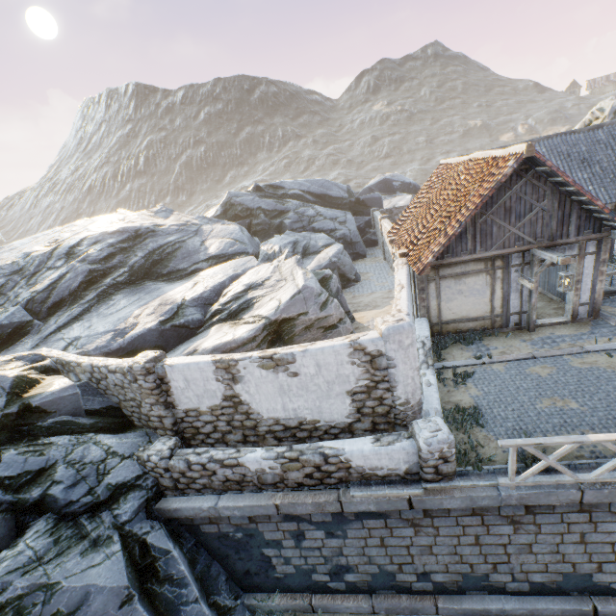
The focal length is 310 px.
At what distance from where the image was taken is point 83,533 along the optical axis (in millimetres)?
6395

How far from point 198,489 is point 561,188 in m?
12.8

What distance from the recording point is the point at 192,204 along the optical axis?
78750 mm

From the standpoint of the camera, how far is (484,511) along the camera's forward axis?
6.43m

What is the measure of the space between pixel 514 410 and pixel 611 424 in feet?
5.91

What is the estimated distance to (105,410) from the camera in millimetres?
8656

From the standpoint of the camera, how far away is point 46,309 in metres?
13.4

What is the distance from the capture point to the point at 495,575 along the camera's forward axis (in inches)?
265

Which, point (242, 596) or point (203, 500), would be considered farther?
point (242, 596)

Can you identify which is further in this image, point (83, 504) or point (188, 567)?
point (188, 567)

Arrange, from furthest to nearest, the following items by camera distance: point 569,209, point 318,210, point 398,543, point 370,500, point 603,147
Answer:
point 318,210 → point 603,147 → point 569,209 → point 398,543 → point 370,500

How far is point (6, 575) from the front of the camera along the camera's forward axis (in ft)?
17.2

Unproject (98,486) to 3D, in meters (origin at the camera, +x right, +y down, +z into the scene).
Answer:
(-4.66, 3.97, 6.86)

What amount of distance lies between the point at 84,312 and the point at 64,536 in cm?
963

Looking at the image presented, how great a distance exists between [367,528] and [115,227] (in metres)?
19.3

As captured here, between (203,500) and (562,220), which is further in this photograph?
(562,220)

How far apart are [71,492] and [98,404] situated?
251 cm

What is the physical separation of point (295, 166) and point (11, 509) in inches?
3102

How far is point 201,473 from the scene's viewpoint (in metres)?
7.20

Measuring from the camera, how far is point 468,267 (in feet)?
34.1

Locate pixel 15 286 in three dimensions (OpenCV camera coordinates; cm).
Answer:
(-1376, -102, 1451)

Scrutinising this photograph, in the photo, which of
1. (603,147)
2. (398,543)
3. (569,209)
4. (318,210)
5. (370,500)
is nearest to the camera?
(370,500)

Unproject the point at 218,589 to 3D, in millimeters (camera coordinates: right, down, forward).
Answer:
(-2171, 6866, 7512)
